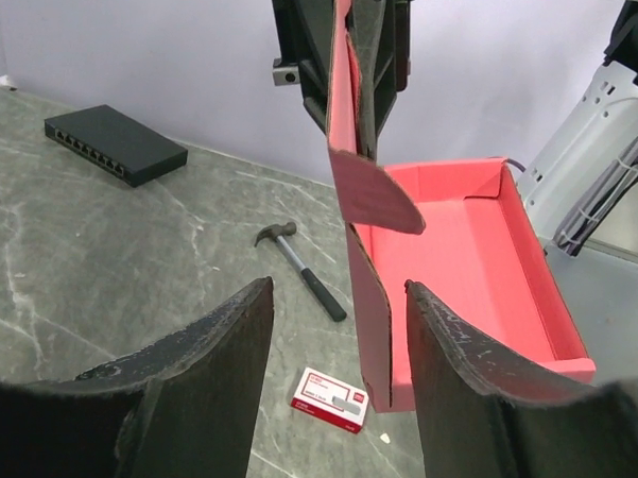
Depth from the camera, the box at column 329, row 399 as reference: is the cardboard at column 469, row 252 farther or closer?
Closer

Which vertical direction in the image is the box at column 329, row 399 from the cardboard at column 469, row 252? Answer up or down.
Down

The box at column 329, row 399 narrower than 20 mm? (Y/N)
N

